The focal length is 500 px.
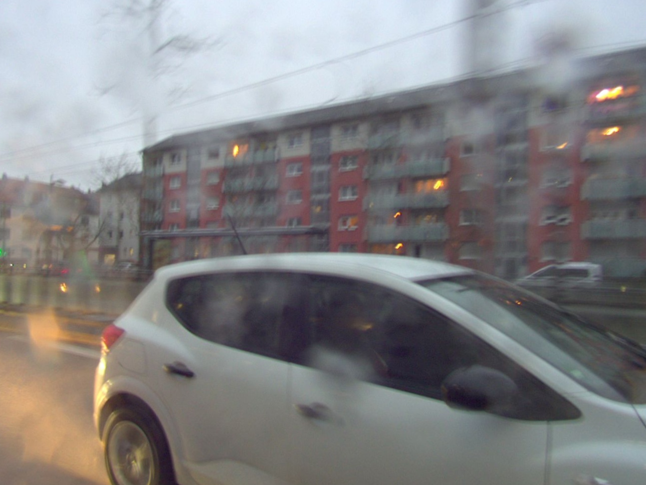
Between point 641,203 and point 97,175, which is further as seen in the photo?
point 641,203

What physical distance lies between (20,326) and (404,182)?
3703 centimetres

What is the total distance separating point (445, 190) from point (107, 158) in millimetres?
26311

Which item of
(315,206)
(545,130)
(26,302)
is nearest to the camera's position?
(26,302)

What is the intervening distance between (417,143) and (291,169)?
13.2m

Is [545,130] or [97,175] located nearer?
[97,175]

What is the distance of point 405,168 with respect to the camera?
42982 millimetres

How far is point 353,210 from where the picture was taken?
45.2 meters

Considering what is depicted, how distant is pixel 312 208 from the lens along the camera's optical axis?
157ft

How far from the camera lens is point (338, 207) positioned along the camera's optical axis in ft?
151

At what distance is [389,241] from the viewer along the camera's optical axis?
4439 cm

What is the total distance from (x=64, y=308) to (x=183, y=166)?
4728 cm

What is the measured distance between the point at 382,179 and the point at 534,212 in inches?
489

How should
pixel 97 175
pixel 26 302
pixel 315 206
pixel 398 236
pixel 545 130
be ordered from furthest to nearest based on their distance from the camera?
pixel 315 206 → pixel 398 236 → pixel 545 130 → pixel 97 175 → pixel 26 302

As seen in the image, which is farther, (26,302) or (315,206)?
(315,206)

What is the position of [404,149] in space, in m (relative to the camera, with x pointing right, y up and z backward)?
(6.72, 7.63, -43.27)

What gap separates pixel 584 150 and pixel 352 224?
20249mm

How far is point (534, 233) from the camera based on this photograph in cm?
3868

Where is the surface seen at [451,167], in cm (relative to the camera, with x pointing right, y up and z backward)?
(1006, 584, -4149)

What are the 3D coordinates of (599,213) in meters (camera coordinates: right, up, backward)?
(19.17, 1.97, -37.98)

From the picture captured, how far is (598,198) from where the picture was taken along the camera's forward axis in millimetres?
37409

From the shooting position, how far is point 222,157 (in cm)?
5239

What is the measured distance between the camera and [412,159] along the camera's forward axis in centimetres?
4411
